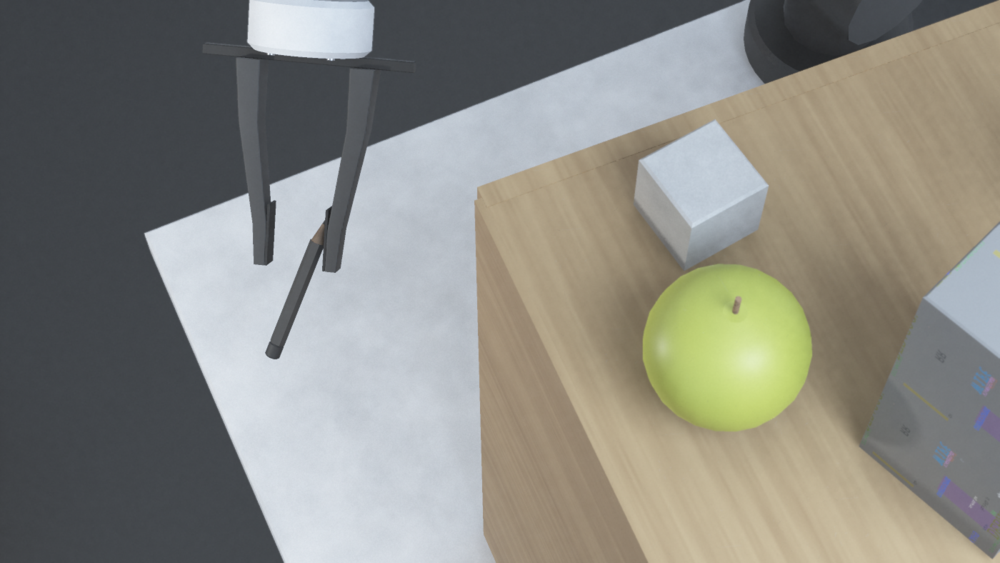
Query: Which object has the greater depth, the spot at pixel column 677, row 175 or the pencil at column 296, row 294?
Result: The pencil at column 296, row 294
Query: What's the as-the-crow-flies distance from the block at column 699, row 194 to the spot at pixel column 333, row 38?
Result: 32.5cm
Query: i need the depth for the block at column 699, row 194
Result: 73.9cm
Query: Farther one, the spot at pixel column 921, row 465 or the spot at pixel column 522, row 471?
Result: The spot at pixel column 522, row 471
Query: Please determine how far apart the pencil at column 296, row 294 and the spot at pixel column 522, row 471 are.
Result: 21.1cm
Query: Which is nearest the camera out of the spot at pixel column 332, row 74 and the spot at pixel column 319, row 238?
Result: The spot at pixel column 319, row 238
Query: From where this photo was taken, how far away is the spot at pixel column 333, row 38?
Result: 99.7cm
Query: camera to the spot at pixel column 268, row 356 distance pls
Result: 106.3cm
